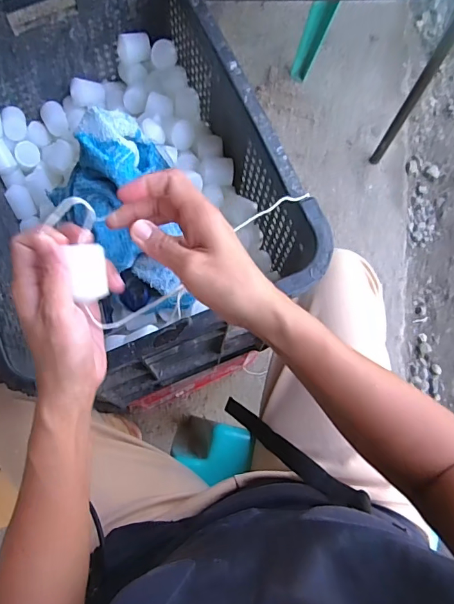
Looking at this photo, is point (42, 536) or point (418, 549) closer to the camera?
point (418, 549)

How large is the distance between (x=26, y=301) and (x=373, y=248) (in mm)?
980

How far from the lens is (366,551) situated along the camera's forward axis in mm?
236

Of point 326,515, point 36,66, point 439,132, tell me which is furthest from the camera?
point 439,132

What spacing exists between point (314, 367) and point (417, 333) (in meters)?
0.858

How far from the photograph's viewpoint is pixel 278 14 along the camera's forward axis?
1.374 metres

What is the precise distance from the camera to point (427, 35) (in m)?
1.382

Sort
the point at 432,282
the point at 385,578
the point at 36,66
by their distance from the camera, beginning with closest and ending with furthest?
the point at 385,578
the point at 36,66
the point at 432,282

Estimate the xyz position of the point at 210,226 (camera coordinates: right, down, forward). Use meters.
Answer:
(-0.013, -0.054, 0.324)

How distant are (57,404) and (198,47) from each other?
509 millimetres

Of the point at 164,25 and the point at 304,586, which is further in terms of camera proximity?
the point at 164,25

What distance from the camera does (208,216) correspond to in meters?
0.325

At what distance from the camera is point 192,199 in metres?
0.326

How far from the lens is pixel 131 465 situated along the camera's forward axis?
55.9 centimetres

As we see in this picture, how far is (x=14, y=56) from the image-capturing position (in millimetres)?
643

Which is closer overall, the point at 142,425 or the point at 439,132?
the point at 142,425

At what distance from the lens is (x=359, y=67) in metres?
1.330

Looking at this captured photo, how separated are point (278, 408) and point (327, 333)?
0.783 feet

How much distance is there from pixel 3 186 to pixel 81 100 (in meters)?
0.188

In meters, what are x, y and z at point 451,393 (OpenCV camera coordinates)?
(0.527, 0.222, 1.050)

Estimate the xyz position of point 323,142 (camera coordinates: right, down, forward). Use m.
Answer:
(0.251, -0.419, 1.245)

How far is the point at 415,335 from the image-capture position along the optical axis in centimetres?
109.7

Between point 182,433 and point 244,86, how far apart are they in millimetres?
720
